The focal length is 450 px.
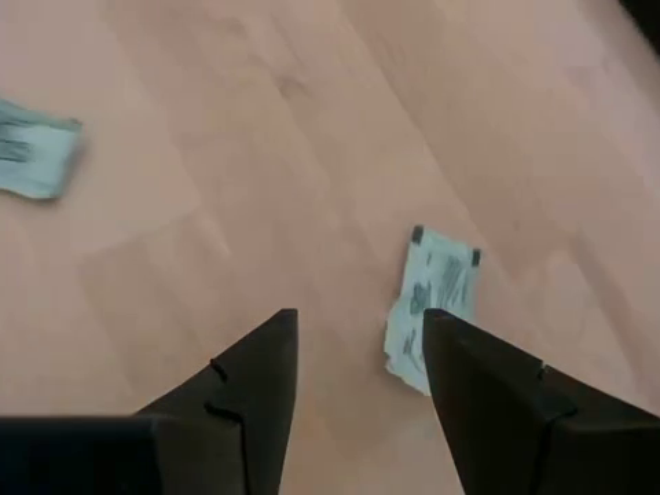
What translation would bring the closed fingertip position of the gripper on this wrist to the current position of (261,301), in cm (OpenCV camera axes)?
(-3.0, -0.1, 4.3)

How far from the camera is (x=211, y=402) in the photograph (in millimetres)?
61

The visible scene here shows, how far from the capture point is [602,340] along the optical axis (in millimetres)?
187

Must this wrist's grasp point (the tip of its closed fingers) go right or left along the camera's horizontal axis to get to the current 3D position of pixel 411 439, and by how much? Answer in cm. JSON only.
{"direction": "right", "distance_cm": 2.1}

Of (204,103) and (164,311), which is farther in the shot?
(204,103)

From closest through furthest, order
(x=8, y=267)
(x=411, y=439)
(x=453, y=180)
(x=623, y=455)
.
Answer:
1. (x=623, y=455)
2. (x=8, y=267)
3. (x=411, y=439)
4. (x=453, y=180)

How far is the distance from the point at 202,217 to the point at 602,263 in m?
0.17

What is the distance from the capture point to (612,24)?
24.2 cm

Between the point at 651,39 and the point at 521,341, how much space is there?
0.19 m

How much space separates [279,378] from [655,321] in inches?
7.56

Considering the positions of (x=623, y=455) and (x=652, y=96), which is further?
(x=652, y=96)

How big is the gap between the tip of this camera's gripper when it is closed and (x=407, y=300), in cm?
6.1

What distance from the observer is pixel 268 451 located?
7.4cm

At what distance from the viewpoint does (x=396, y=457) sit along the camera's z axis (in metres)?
0.15

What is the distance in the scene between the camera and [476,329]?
0.09 m

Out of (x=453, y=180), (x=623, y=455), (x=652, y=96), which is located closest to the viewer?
(x=623, y=455)

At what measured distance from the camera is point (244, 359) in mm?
75

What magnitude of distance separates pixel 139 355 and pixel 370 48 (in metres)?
0.15

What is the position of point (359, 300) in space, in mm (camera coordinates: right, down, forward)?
(11, 19, 162)

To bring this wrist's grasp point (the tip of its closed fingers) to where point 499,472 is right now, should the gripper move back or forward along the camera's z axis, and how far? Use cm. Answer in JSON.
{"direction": "back", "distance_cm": 3.8}

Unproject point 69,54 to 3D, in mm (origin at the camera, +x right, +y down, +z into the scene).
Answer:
(-93, -69, 155)

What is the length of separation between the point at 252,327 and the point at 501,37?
0.594ft

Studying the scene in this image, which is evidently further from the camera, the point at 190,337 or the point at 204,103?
the point at 204,103

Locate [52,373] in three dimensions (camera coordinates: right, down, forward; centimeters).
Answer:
(-8.3, 3.8, 12.9)

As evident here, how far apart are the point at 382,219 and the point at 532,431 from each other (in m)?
0.12

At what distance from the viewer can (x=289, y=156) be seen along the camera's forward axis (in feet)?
0.55

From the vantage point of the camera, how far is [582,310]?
18.8 cm
